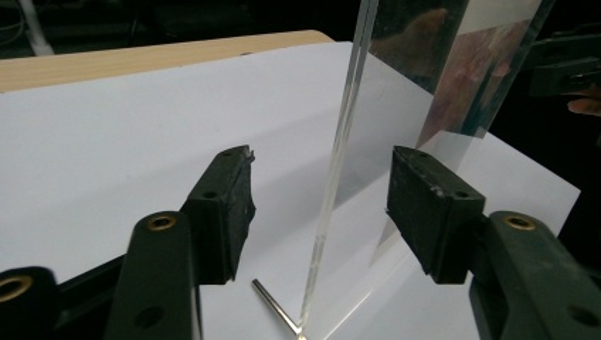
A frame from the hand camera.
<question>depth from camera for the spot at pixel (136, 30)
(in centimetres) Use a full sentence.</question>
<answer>The spot at pixel (136, 30) has a depth from the camera of 142.7 cm.</answer>
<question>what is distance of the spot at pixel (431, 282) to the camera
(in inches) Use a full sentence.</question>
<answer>The distance from the camera to the spot at pixel (431, 282) is 11.8 in.</answer>
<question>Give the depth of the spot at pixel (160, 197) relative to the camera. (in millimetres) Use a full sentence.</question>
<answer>The z-distance from the camera to the spot at pixel (160, 197) is 288 mm.</answer>
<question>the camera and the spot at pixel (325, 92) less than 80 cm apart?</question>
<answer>Yes</answer>
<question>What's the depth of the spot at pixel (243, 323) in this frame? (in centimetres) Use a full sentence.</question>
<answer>The distance between the lens and the spot at pixel (243, 323) is 23.1 cm.</answer>
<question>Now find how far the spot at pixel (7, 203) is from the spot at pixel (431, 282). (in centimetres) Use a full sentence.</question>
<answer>The segment joining the spot at pixel (431, 282) and the spot at pixel (7, 203) has a length of 37.9 cm.</answer>
